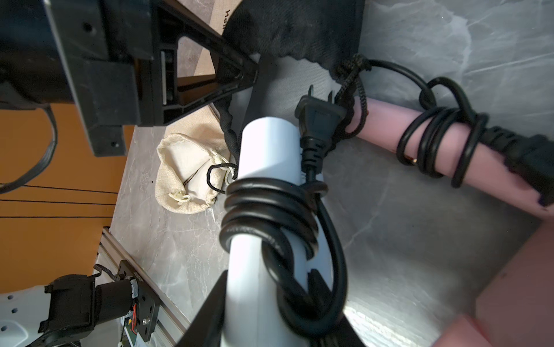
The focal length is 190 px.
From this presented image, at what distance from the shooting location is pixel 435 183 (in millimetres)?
155

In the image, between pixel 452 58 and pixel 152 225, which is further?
pixel 152 225

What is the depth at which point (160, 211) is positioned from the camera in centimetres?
41.0

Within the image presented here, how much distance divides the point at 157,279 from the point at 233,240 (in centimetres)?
39.8

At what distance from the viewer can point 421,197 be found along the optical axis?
0.520ft

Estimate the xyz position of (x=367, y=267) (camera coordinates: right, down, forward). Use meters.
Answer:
(0.086, 0.081, 0.172)

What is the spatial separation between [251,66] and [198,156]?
0.717ft

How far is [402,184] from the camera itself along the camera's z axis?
168 mm

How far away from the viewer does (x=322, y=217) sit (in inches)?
3.38

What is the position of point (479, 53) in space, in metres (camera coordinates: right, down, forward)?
(0.165, -0.085, 0.153)

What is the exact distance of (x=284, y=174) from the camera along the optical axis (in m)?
0.083

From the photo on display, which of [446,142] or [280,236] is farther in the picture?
[446,142]

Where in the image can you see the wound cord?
(270,216)

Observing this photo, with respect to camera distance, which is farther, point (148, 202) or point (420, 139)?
point (148, 202)

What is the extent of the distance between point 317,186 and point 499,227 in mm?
144

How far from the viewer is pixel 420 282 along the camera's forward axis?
0.150 meters

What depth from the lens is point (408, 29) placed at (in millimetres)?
187

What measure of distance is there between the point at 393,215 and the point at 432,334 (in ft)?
0.264
